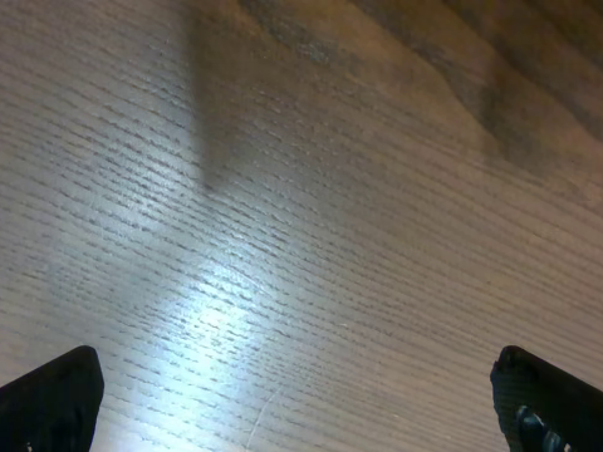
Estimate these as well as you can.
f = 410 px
Operator: what's the real distance the point at (530, 343) to the point at (601, 23)
Answer in centimeters. Just the number.
Robot: 12.1
Operator: Looking at this photo, what's the depth of the point at (45, 134) (centimeters)? Just the number.
Robot: 12.9
Operator: In this image, is the point at (317, 371) over 7.8 centimetres away from the camera?
Robot: Yes
Operator: How much distance separates the camera from the point at (530, 343) (centimeters)? Just the number.
Robot: 17.3
Operator: Figure out whether the point at (328, 274) or the point at (362, 406) is nearer the camera.
Robot: point at (328, 274)
Operator: How far from the camera would you say the point at (490, 407) is (centimeters)? Just the number.
Robot: 18.7
